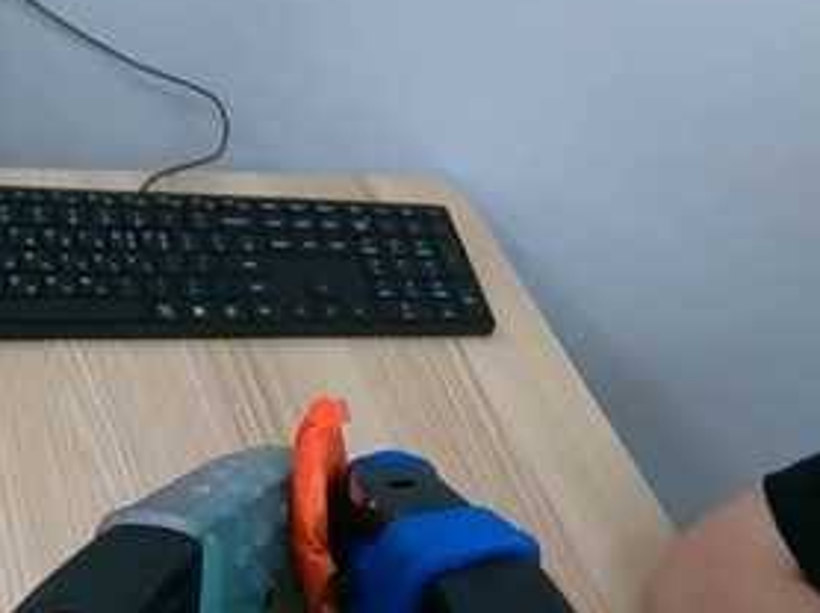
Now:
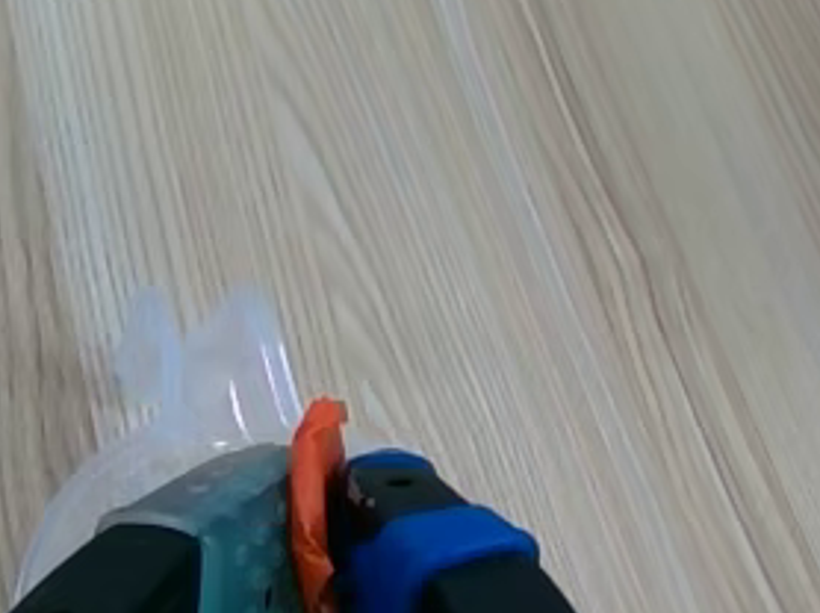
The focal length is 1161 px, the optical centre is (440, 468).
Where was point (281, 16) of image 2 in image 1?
out of view
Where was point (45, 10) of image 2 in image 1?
out of view
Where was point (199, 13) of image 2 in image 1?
out of view
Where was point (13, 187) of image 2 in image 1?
out of view
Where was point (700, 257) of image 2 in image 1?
out of view
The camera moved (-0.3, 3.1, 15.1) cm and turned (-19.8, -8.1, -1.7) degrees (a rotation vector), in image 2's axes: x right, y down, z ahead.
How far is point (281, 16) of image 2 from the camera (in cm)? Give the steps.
Same point in image 1: out of view, so can't triangulate
Depth by eye ~ 38.7 cm
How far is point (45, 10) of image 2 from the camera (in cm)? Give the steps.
Same point in image 1: out of view, so can't triangulate
Depth by eye ~ 36.9 cm
